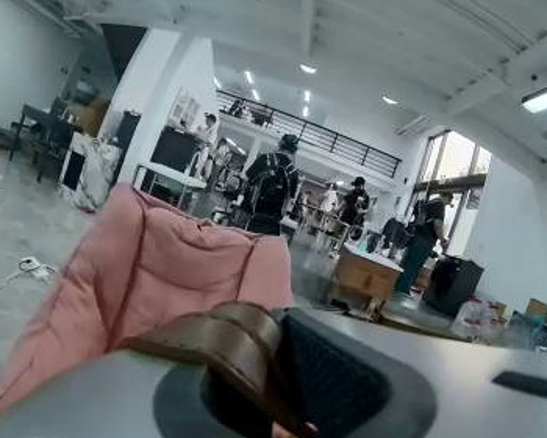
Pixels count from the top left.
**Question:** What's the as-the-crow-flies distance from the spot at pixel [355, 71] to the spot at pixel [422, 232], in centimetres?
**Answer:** 247 cm

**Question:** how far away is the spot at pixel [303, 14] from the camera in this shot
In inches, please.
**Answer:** 69 in

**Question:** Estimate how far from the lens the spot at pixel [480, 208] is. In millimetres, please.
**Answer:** 3452 mm

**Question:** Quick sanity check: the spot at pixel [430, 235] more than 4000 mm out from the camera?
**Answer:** no

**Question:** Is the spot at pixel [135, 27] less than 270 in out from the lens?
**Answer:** yes

